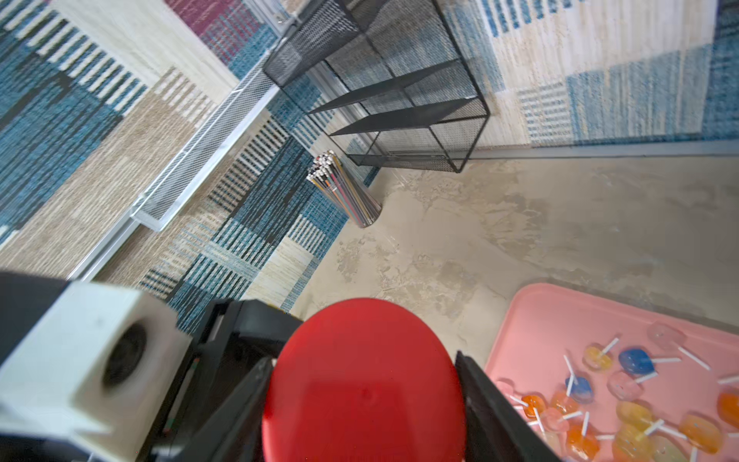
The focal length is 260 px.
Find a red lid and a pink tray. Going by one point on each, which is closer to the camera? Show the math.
Red lid: pixel (365, 392), depth ≈ 7.8 cm
Pink tray: pixel (558, 320), depth ≈ 31.3 cm
Compare the depths: 7.8 < 31.3
Closer to the camera: red lid
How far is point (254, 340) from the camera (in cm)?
14.6
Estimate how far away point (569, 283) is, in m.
0.33
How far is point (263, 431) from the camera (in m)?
0.07
